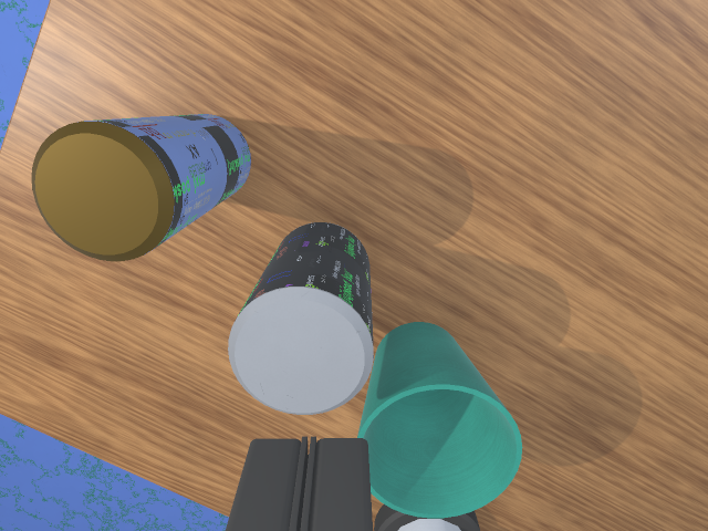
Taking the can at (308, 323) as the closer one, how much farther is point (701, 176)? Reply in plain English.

0.096 m behind.

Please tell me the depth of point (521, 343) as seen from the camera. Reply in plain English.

Roughly 0.334 m from the viewpoint.

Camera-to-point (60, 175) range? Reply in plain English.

Close to 0.164 m.

